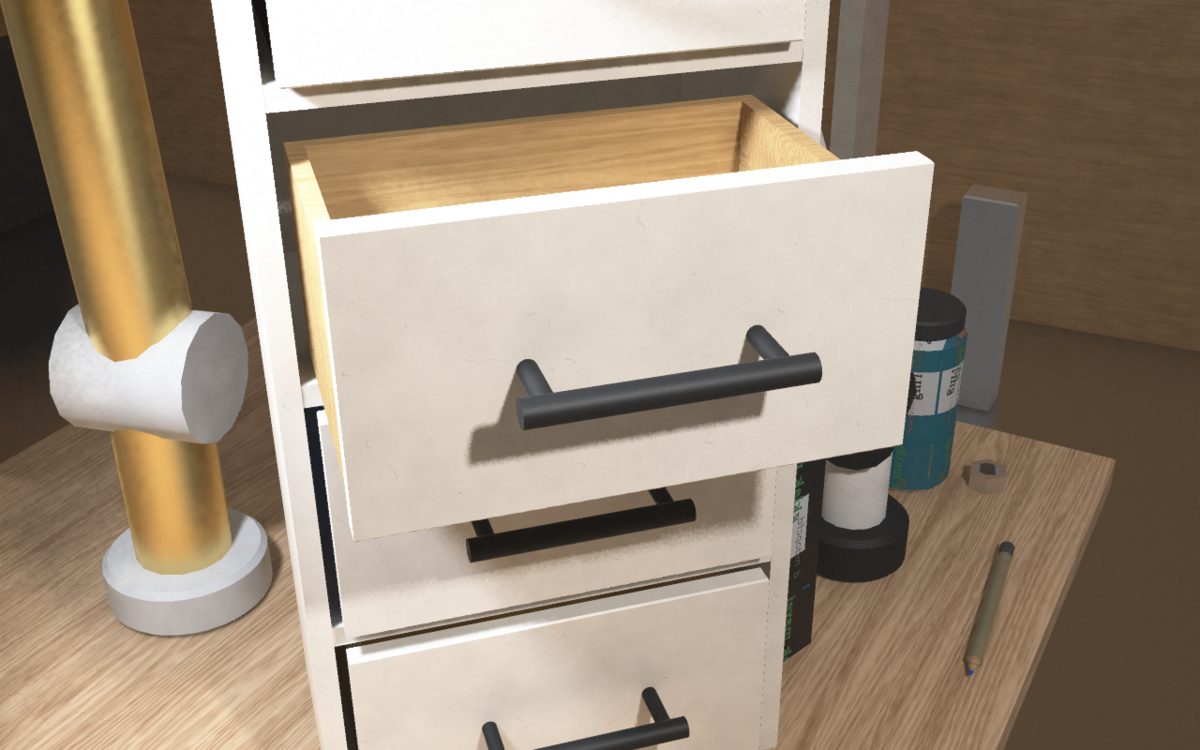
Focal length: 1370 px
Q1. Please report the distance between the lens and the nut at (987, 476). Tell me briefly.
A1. Maybe 101.5 centimetres.

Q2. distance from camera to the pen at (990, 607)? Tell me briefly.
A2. About 88.7 centimetres.

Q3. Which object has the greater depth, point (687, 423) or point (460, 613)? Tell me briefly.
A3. point (460, 613)

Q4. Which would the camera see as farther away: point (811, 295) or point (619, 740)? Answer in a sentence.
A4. The more distant is point (619, 740).

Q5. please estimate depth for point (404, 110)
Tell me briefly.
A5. Approximately 70.9 centimetres.

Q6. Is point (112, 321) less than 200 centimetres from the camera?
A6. Yes

